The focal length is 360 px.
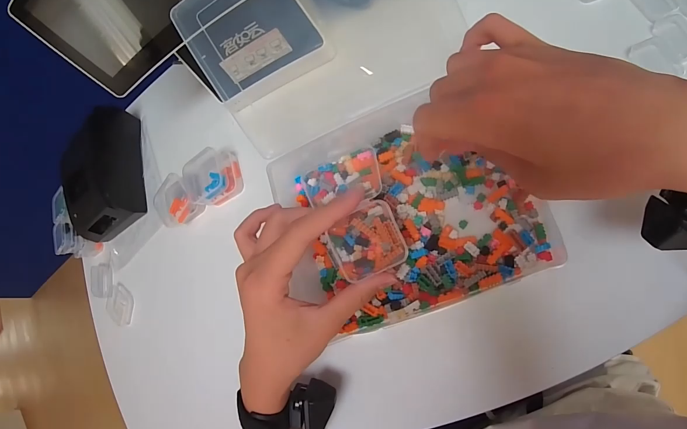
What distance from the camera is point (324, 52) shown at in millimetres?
390

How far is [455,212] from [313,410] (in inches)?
8.94

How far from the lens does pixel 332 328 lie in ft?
0.864

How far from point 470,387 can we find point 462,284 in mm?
101

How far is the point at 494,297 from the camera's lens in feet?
0.924

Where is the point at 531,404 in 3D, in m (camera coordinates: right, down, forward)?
(0.211, 0.222, 0.328)

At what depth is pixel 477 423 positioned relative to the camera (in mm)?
365

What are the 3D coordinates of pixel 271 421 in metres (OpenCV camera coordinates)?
(-0.068, 0.182, 0.275)

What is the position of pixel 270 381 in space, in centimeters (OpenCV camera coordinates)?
(-6.3, 13.6, 26.7)

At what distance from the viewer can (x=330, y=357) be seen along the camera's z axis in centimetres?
34.1

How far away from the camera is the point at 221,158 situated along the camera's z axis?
408mm

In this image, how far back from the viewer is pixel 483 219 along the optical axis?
30.3 centimetres

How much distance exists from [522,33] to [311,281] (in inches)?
10.87

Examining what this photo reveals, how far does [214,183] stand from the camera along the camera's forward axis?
390 millimetres

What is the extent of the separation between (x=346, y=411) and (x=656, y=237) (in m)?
0.322

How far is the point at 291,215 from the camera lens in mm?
290
